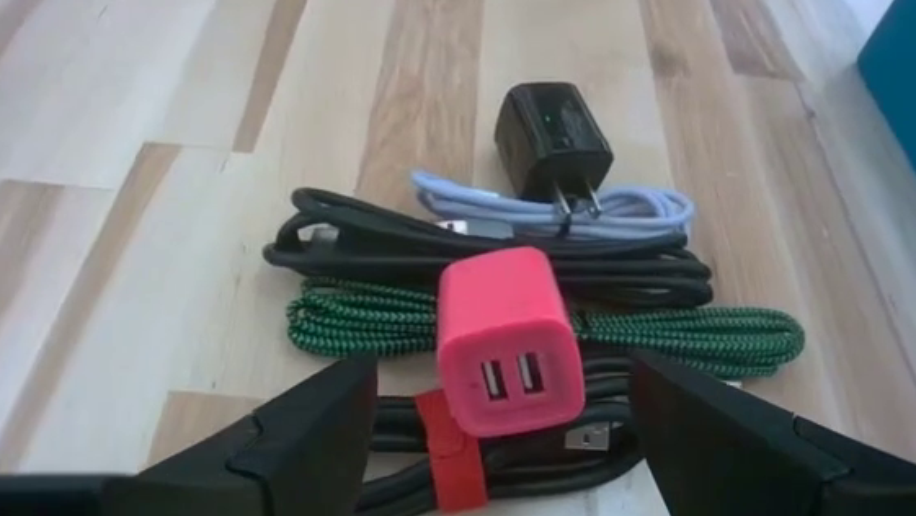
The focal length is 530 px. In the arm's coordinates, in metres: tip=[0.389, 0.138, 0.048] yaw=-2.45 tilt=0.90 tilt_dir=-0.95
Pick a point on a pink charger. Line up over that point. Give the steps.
Pink charger: at (498, 338)
Going straight down, the gripper lands at: (492, 400)
Gap right in the image ≈ 0.000 m
Gap up in the image ≈ 0.011 m
Image right, in the arm's axes = (cos(yaw), sin(yaw)) = (cos(-2.45), sin(-2.45)) = (-0.770, -0.638)
Image up, in the arm's axes = (-sin(yaw), cos(yaw)) = (0.638, -0.770)
Move = gap right · image right + gap up · image up = 0.000 · (-0.770, -0.638) + 0.011 · (0.638, -0.770) = (0.007, -0.008) m
Goal = tip + move = (0.389, 0.138) + (0.007, -0.008) = (0.396, 0.130) m
Distance to move = √(0.007² + (-0.008)²) = 0.011 m
Lined up already (within 0.02 m)? 0.011 < 0.02, so yes
